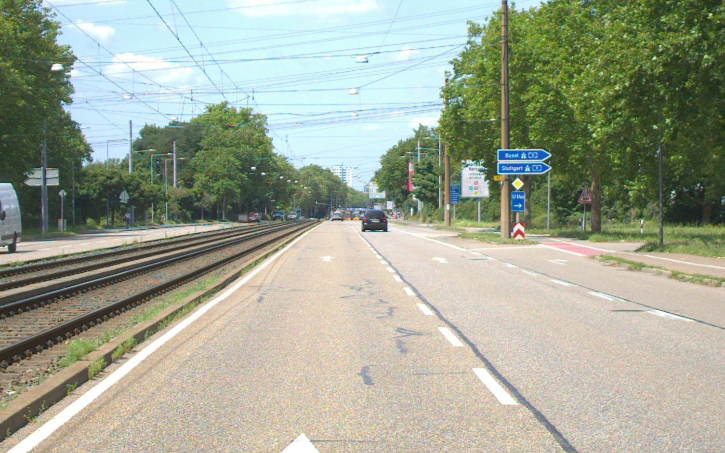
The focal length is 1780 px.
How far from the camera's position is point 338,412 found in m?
13.4

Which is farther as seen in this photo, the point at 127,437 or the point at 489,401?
the point at 489,401

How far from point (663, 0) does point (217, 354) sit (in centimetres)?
4244

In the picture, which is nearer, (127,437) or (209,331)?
(127,437)

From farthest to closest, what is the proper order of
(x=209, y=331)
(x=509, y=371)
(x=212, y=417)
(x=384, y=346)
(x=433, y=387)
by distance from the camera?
(x=209, y=331) → (x=384, y=346) → (x=509, y=371) → (x=433, y=387) → (x=212, y=417)

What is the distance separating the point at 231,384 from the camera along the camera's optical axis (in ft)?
50.6

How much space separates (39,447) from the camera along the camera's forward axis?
1138 centimetres

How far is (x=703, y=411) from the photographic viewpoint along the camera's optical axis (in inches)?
546

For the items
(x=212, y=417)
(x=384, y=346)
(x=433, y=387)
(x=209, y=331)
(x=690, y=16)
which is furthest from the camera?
(x=690, y=16)

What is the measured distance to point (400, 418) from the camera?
42.7ft

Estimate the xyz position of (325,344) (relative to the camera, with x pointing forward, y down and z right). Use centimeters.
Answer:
(1992, 131, -41)

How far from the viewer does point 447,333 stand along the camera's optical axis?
2195 centimetres

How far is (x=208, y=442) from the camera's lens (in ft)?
38.4

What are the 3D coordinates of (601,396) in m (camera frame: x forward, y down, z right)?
(14.93, 1.42, 2.00)

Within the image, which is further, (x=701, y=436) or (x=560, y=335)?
(x=560, y=335)

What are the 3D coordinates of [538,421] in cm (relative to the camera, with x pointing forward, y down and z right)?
(1294, 141, 128)

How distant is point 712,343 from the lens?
2092cm

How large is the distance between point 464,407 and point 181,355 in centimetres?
506

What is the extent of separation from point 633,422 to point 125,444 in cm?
390

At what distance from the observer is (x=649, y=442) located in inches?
474

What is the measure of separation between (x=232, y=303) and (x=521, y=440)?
16341 mm

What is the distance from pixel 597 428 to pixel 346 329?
382 inches

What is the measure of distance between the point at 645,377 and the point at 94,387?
5119 millimetres
